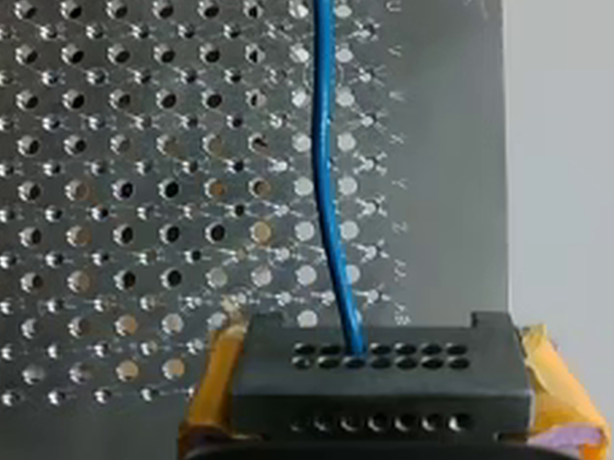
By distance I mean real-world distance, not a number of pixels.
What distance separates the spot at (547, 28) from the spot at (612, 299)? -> 5.1 in
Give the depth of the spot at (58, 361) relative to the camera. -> 14.4 in
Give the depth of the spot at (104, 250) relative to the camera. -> 14.5 in
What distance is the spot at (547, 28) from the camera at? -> 14.6 in
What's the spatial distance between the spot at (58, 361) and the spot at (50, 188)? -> 3.0 in
